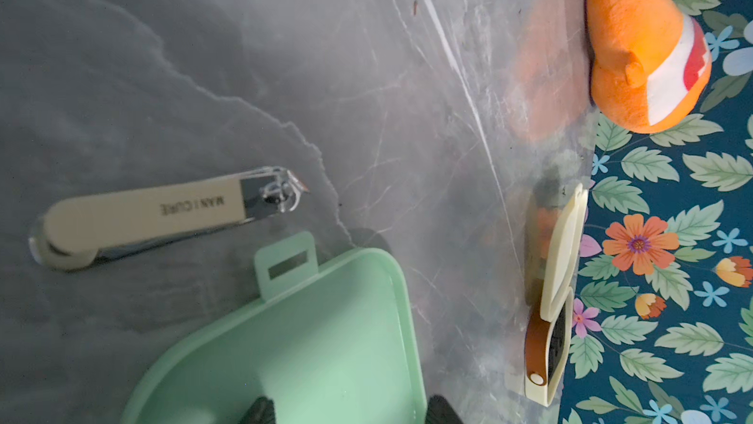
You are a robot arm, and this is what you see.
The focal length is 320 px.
Operator: Sorting detections by x descending, would the cream-handled clipper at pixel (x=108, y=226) come before or after an object sitting exactly at the image centre?
Robot: after
Operator: Which way should the camera pan to bring the cream-handled clipper to the centre of the view, right or left?
Robot: left
